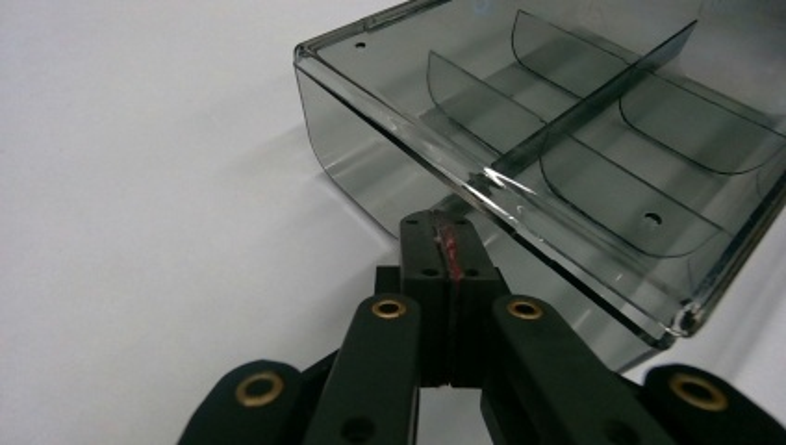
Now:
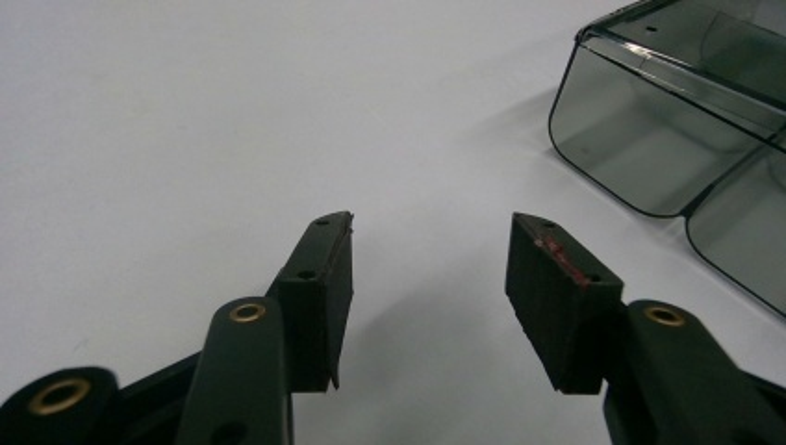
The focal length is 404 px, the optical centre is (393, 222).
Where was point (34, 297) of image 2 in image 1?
out of view
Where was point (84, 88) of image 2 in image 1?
out of view
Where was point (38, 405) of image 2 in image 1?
on the gripper
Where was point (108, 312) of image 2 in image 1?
out of view
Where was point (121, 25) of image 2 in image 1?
out of view
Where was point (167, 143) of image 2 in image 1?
out of view
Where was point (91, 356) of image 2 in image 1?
out of view
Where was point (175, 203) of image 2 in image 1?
out of view
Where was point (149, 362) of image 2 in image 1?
out of view
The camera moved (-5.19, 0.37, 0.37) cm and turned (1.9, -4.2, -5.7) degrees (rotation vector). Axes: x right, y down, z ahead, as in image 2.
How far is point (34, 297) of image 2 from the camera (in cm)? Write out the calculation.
In image 1: out of view, so can't triangulate
Estimated depth ≈ 12.0 cm
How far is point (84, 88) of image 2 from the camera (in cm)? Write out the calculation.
In image 1: out of view, so can't triangulate
Estimated depth ≈ 18.5 cm
